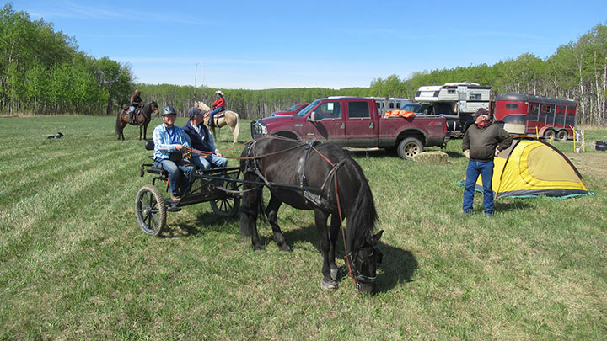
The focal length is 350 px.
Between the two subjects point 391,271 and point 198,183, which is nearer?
point 391,271

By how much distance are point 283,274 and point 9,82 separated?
60.8 metres

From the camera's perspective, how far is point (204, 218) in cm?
654

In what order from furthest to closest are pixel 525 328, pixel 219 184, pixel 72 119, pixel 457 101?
pixel 72 119 > pixel 457 101 > pixel 219 184 > pixel 525 328

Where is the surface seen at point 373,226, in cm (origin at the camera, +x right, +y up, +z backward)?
(76, -61, -387)

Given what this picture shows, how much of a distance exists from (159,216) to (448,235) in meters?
4.58

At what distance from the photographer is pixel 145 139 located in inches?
700

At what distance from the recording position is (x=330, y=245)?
429 centimetres

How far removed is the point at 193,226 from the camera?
242 inches

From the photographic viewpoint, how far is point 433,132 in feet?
43.1

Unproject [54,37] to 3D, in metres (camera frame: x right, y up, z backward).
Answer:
(-46.69, 24.96, -66.06)

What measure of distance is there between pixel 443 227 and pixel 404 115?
7.40m

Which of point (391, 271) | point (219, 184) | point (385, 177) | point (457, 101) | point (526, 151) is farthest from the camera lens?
point (457, 101)

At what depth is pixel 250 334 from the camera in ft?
10.9

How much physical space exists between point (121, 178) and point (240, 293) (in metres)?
6.64

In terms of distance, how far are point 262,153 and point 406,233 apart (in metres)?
2.77

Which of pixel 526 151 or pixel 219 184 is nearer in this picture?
pixel 219 184

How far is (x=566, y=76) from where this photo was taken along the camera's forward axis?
146ft

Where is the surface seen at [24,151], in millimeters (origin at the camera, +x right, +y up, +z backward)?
(-9997, 663, -12609)

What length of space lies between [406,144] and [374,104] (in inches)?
77.2

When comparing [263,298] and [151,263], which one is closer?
[263,298]

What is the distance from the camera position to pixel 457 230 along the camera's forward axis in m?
6.01

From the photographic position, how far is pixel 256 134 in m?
12.4
